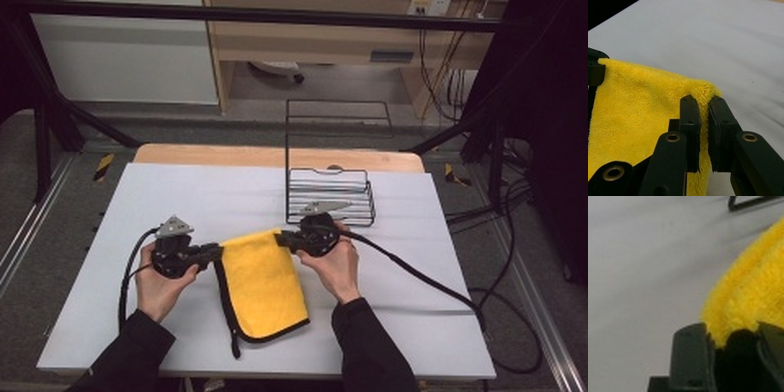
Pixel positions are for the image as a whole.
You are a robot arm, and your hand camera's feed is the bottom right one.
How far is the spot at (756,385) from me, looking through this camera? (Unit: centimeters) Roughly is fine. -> Approximately 9 cm
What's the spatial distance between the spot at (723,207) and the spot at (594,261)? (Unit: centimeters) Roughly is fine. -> Approximately 11 cm
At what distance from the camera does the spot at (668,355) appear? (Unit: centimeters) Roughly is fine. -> Approximately 20 cm
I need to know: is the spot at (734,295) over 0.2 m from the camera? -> No
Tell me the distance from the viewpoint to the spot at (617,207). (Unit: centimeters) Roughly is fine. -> Approximately 27 cm
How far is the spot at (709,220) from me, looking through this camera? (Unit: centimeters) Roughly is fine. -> Approximately 28 cm
